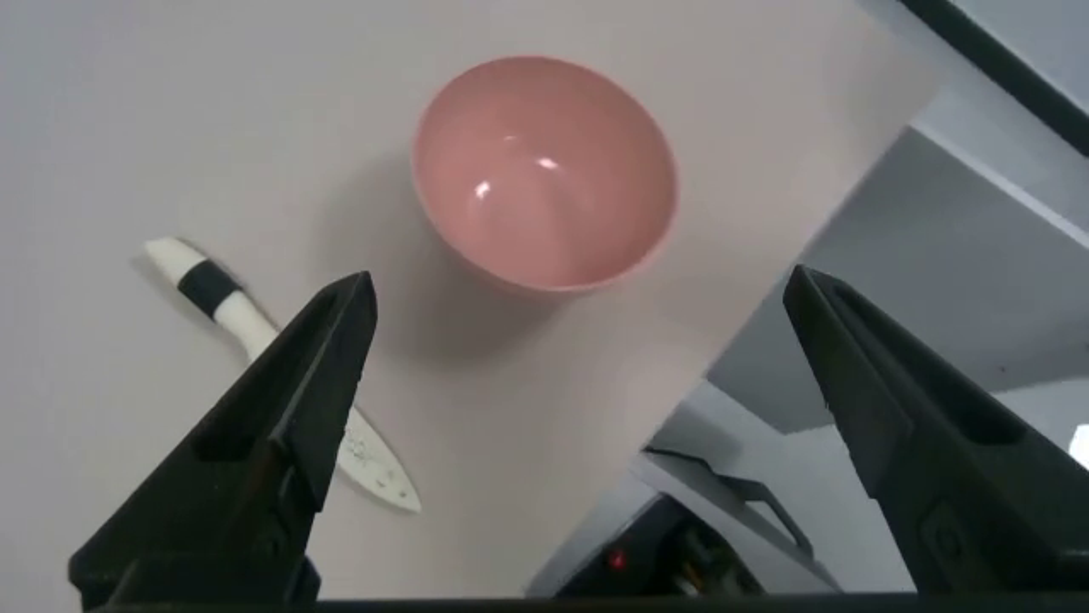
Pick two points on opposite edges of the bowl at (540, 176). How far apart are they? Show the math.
Physical size ≈ 13.5 cm
Opposite edges: (472, 262), (615, 84)
Size in pixels = sqrt((615 - 472)^2 + (262 - 84)^2) = 228 px
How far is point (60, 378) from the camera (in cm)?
28.2
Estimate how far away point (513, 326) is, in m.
0.343
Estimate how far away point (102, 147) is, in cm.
33.5
